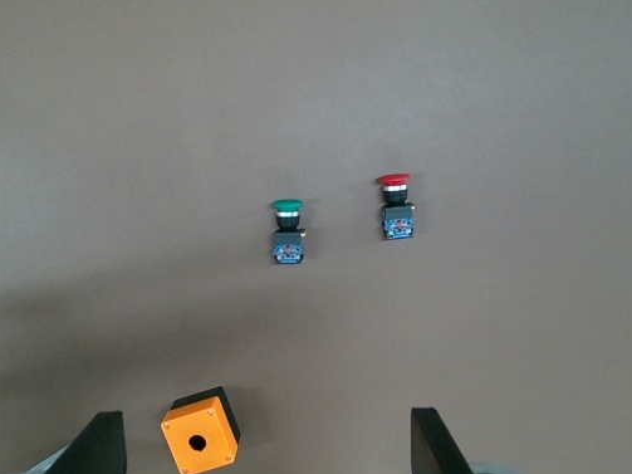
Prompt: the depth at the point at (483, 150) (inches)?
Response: 24.2

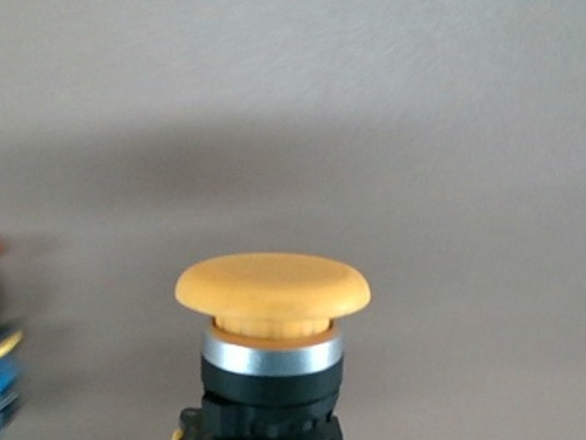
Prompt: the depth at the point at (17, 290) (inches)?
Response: 10.3

